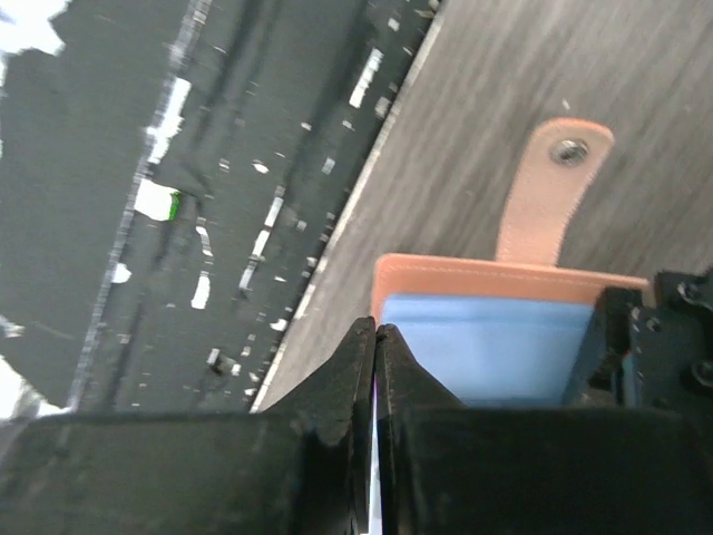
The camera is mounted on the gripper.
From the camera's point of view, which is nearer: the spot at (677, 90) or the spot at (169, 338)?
spot at (677, 90)
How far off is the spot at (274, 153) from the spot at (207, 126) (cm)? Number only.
2
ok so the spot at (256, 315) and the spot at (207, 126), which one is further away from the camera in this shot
spot at (256, 315)
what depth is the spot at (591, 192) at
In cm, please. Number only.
16
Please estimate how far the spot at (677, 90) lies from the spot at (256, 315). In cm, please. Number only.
16
